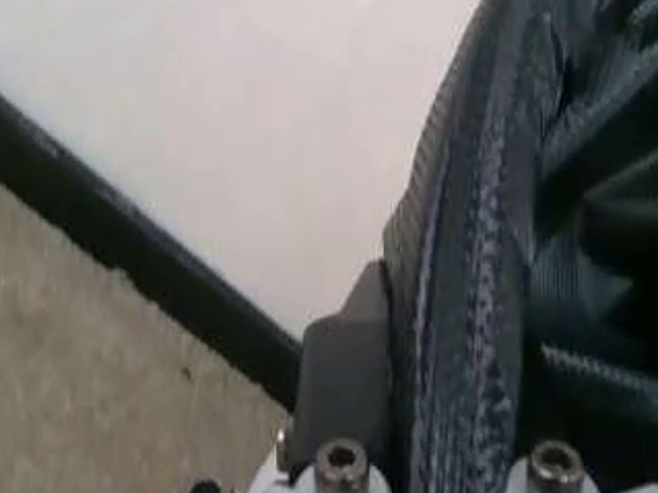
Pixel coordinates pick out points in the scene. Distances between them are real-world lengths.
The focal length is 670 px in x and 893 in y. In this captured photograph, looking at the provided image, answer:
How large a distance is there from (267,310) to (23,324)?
0.18m

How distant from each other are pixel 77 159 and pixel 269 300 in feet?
0.54

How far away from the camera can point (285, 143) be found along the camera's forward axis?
1.535ft

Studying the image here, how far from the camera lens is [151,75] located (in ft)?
1.53

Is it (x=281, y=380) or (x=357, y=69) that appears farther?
(x=281, y=380)

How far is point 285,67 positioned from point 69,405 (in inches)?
8.97

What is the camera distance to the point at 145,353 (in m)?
0.52

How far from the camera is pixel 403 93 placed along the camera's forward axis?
434mm

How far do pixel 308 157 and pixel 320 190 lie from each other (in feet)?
0.07

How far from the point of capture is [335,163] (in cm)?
46.5

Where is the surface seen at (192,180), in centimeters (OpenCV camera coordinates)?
(-9.9, -3.5, 49.6)

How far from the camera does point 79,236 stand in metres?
0.53

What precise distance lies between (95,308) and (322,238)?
0.587 ft

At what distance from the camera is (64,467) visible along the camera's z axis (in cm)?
43.6

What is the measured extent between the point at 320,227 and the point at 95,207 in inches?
6.83

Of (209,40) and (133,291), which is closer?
(209,40)

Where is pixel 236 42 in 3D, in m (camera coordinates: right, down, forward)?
(-0.060, -0.099, 0.443)

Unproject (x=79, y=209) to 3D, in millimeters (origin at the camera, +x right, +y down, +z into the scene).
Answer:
(-190, -20, 518)

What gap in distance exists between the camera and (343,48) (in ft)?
1.41

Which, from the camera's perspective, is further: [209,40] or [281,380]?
[281,380]

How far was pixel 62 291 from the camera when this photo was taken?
1.651 feet
